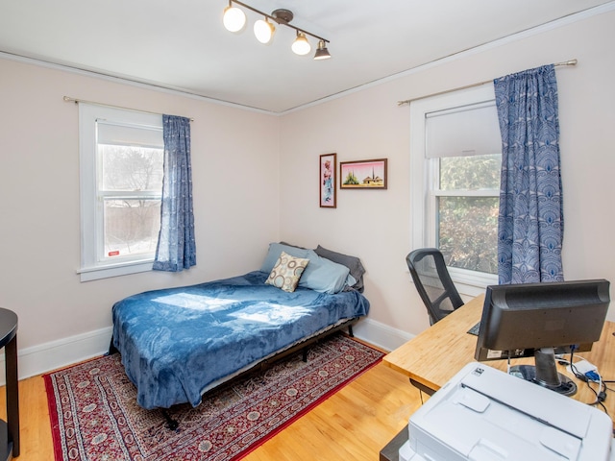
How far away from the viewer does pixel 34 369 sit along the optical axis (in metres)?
2.56

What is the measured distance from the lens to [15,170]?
2.45 metres

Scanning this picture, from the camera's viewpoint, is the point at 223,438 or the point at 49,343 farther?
the point at 49,343

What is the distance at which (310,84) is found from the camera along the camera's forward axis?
3.04 meters

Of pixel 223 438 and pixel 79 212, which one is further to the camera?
pixel 79 212

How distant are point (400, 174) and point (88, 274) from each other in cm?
286

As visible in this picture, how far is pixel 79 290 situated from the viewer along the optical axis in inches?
109

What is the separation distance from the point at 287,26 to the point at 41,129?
2094 mm

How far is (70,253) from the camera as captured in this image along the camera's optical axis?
2719 mm

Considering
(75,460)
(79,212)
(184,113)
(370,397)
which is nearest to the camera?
(75,460)

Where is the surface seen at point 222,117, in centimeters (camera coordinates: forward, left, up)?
(357, 94, 125)

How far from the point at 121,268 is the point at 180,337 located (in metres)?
1.26

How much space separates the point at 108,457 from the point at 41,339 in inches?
55.5

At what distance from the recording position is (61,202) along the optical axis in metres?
2.64

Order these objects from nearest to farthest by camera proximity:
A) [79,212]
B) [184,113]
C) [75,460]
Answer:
[75,460]
[79,212]
[184,113]

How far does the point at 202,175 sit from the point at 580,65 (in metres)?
3.17

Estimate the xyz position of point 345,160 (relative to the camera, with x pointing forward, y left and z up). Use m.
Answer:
(3.30, -0.39, 0.71)

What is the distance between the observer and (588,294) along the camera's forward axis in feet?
3.52

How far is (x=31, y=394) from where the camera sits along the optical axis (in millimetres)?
2305

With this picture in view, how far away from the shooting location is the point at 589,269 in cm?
194

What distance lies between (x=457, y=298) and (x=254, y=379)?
1.62 meters

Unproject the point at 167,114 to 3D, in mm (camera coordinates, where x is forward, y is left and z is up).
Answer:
(3139, 1362, 1128)

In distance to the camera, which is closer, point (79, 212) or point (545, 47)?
point (545, 47)
